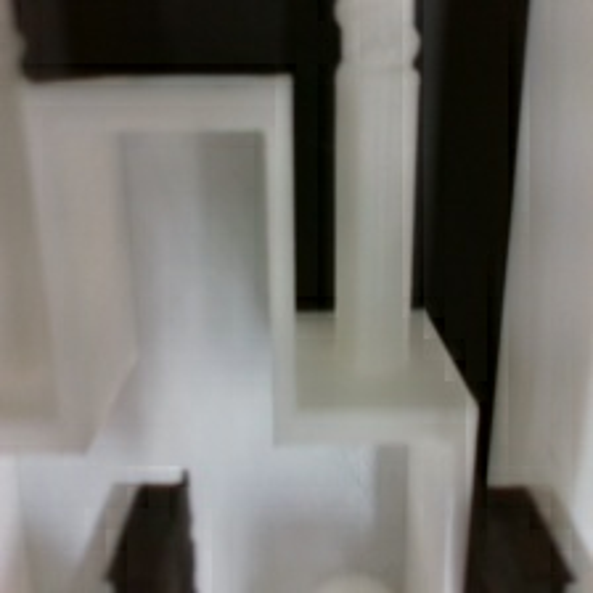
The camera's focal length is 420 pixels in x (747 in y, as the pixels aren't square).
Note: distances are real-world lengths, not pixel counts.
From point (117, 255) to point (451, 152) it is 7.4 centimeters.
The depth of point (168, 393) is 10.0 centimeters.
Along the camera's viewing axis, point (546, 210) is 8.9 centimeters out.
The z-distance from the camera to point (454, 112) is 9.2 centimeters.
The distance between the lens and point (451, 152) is 9.3 centimeters.
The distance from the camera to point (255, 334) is 9.9 centimeters.
